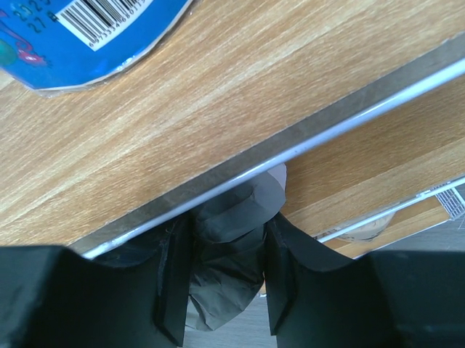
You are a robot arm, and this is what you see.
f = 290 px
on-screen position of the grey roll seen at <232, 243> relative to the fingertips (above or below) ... below
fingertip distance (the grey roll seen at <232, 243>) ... 1.3 inches
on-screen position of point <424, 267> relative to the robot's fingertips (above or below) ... below
